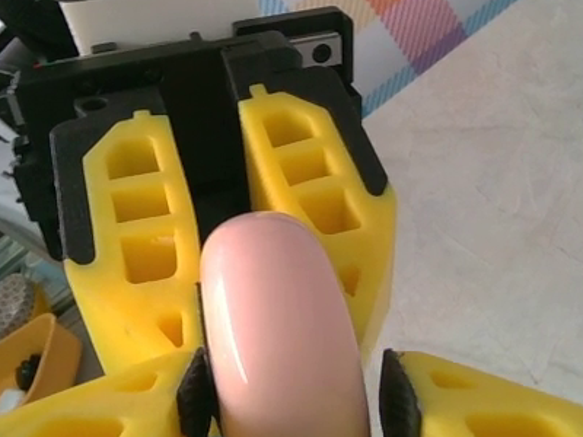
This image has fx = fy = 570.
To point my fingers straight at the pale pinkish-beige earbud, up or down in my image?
Up
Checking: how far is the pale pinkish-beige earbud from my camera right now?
79 millimeters
